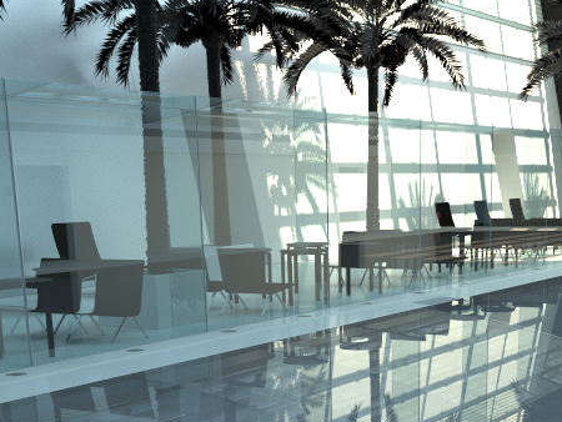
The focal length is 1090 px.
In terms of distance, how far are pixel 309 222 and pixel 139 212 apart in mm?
3445

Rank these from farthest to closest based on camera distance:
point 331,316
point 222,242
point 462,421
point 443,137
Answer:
point 443,137
point 331,316
point 222,242
point 462,421

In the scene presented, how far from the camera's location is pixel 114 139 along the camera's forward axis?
12.0 metres

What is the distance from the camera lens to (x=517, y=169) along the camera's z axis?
21.2 metres

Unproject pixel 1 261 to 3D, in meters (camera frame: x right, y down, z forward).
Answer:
(-2.62, 0.48, 10.58)

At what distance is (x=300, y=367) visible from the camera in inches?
418

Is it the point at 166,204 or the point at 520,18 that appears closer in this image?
the point at 166,204

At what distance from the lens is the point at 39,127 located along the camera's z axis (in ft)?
36.4

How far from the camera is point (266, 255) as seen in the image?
1425 cm

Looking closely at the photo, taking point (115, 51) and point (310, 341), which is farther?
point (115, 51)

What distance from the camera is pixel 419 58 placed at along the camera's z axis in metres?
24.3

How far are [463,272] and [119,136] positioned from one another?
893 cm

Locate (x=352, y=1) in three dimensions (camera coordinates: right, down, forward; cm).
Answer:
(150, -414, 2448)

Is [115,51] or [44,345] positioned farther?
[115,51]

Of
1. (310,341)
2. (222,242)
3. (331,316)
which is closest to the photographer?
(310,341)

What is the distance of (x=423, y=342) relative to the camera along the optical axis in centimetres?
1213

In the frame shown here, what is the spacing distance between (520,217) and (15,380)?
43.9ft

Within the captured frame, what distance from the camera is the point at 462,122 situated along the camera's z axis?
1915 centimetres

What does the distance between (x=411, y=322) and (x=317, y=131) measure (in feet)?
9.72

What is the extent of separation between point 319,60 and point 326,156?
13.5 m

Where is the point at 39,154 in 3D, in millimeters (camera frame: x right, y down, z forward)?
(-2309, -504, 11071)

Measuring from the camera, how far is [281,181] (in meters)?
14.6

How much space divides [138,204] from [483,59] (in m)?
26.9
